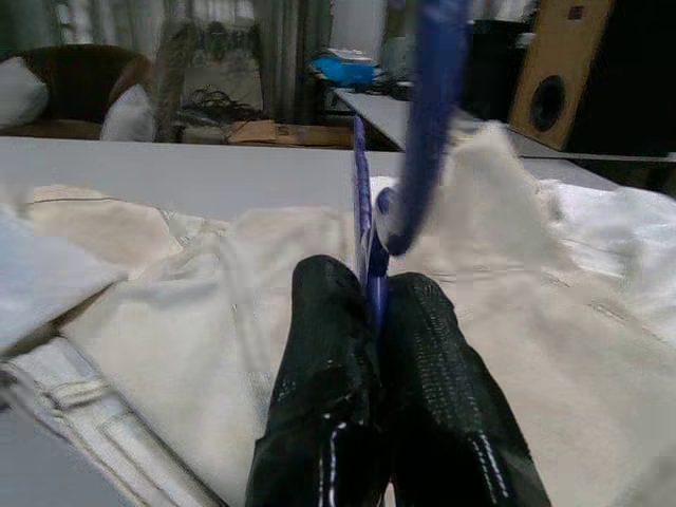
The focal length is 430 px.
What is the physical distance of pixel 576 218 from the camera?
0.325m

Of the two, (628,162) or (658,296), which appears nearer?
(658,296)

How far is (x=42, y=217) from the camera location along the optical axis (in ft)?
1.032

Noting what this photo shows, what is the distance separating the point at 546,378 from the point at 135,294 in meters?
0.216

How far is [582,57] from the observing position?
2.563 ft

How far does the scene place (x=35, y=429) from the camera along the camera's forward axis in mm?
215

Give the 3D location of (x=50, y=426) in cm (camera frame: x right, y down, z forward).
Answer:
(-14.1, 8.6, 21.3)

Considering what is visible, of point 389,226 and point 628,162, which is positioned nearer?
point 389,226

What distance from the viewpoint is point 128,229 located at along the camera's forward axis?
343mm

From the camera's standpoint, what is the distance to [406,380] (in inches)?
2.54

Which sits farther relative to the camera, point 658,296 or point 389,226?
point 658,296

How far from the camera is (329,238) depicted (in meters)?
0.283

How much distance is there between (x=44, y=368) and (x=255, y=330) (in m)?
0.093

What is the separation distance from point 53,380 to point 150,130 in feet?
3.928

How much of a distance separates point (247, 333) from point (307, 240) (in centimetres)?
8.2

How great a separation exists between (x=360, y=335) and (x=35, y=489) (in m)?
0.204

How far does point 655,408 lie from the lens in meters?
0.193

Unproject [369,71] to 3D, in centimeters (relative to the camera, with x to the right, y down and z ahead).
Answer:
(10.0, -56.1, 134.3)

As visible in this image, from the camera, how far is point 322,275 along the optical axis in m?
0.083

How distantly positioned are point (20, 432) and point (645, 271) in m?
0.362

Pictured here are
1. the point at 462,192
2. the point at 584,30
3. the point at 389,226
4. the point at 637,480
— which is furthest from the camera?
the point at 584,30

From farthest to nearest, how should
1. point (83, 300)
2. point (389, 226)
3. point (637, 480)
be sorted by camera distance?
point (83, 300), point (637, 480), point (389, 226)

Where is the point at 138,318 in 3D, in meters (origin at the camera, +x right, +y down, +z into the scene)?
(-0.100, 0.034, 0.218)
